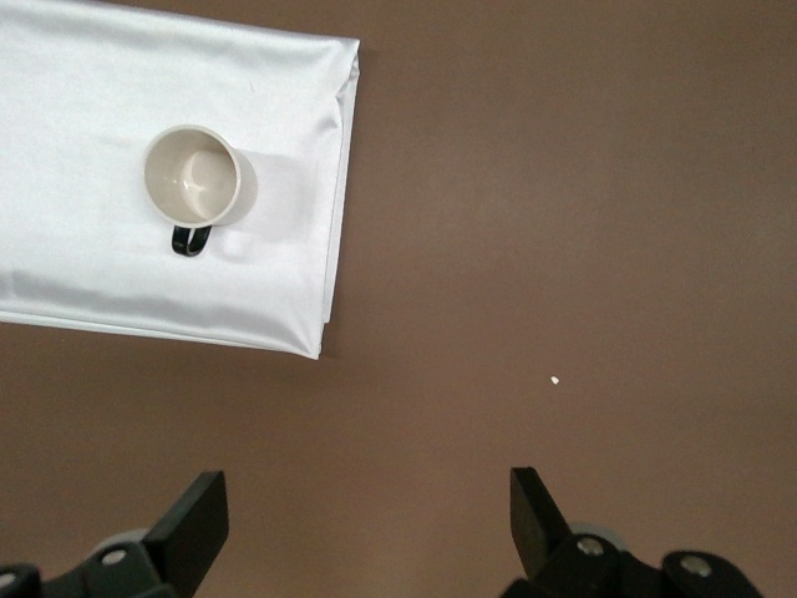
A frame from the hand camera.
From the viewpoint of this photo, the dark handle at x=187, y=243 is 52.3cm away.
Lining the jaws up with the dark handle at x=187, y=243 requires a translation of 21.9cm left and 8.0cm up.
